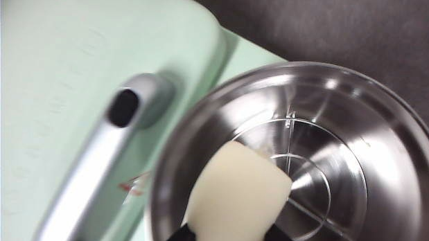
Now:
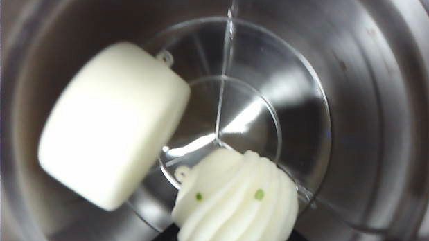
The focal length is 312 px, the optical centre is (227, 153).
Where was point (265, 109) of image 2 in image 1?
[316, 172]
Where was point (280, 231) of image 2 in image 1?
moved
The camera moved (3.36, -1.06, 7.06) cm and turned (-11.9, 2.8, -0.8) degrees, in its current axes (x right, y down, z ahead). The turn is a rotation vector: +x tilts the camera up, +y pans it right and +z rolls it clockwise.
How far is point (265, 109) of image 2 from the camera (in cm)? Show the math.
In image 1: (316, 172)
Lens distortion: small
Corrected for the turn = (316, 172) rotated by (11.9, -2.8, 0.8) degrees = (301, 108)
Shift in x = 301 - 265 = 36 px
Pixels from centre = 301 - 227 = 74 px
Depth = (focal length · move right - pixels from centre · move ahead) / shift = (312 · 3.36 - 74 · 7.06) / 36 = (1048.32 - 522.44) / 36 = 525.88 / 36 = 14.6 cm
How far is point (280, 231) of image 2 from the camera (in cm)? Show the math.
In image 1: it moved, so can't triangulate
Estimated depth ≈ 9.8 cm
